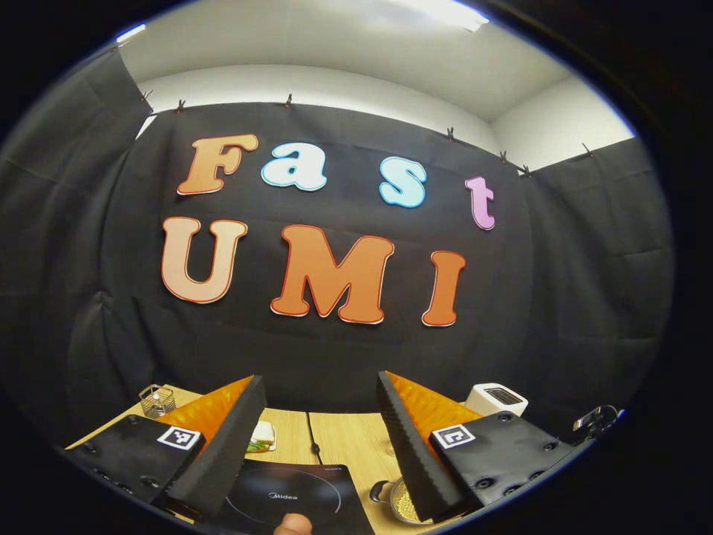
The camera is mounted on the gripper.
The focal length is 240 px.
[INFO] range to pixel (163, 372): 54cm
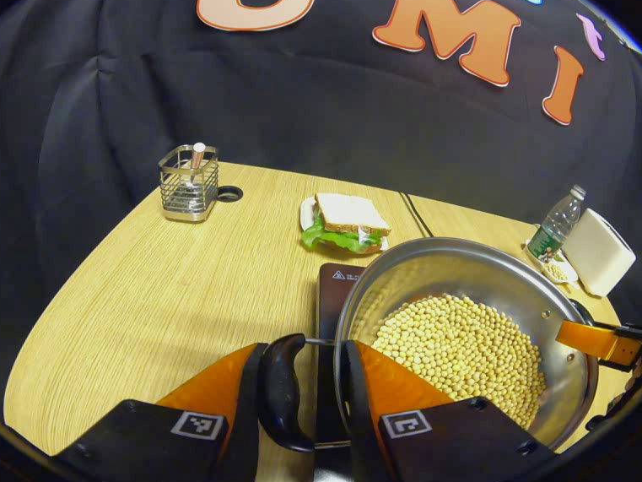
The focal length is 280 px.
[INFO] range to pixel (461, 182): 60cm
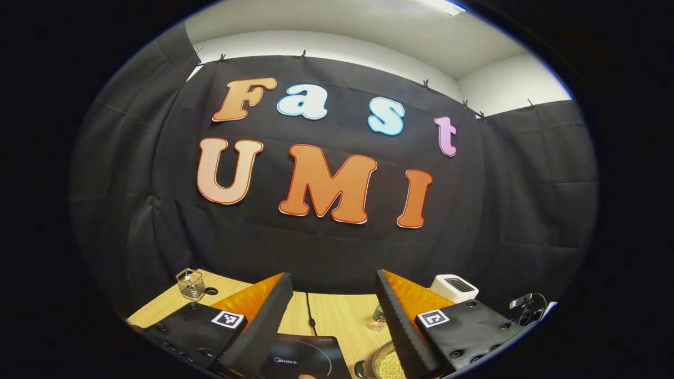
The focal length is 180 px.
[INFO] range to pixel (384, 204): 68cm
